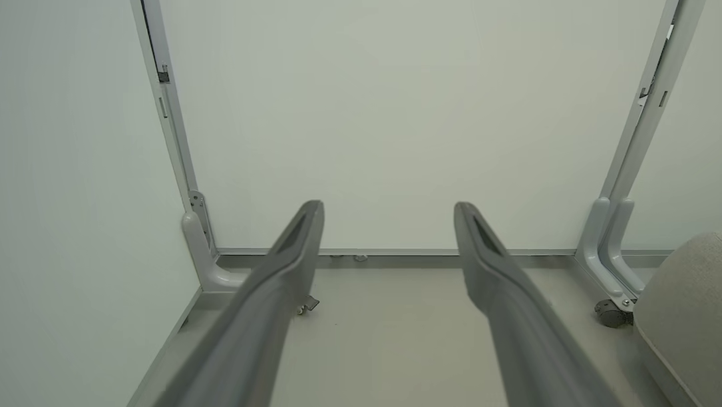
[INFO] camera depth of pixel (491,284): 7.6 centimetres
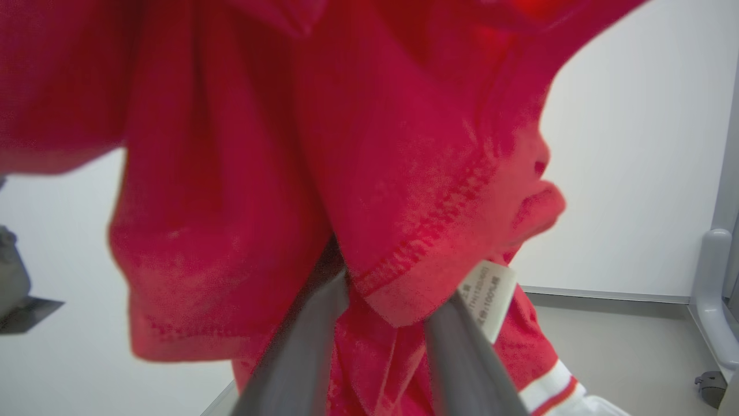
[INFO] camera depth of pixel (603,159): 50.3 centimetres
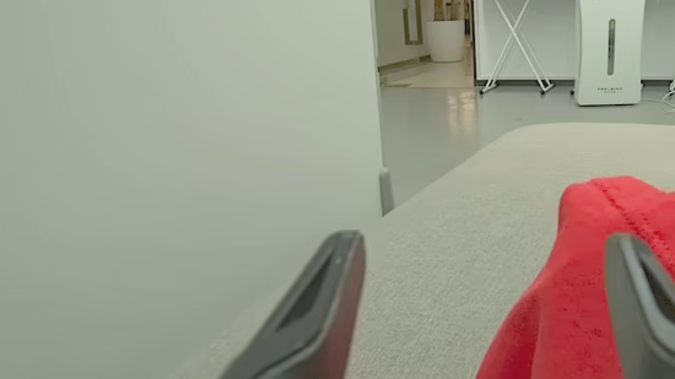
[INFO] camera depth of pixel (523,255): 54.7 centimetres
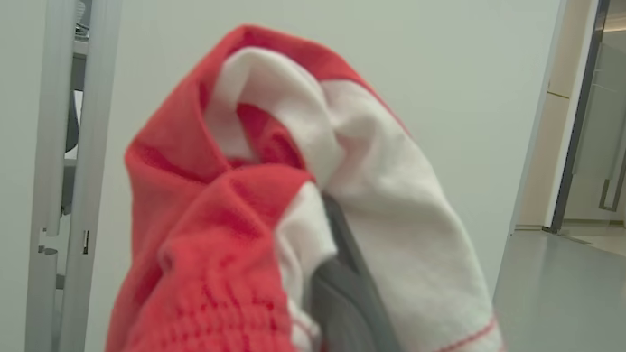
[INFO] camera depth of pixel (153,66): 61.7 centimetres
